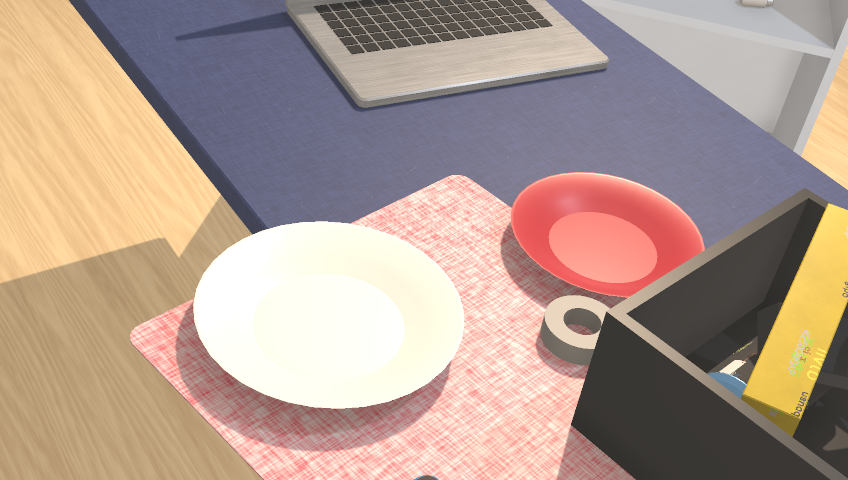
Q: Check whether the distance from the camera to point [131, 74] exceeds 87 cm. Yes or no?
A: Yes
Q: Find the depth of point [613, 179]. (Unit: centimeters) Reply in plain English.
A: The camera is 106.6 cm from point [613, 179].
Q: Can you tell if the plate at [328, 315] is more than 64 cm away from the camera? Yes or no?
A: Yes
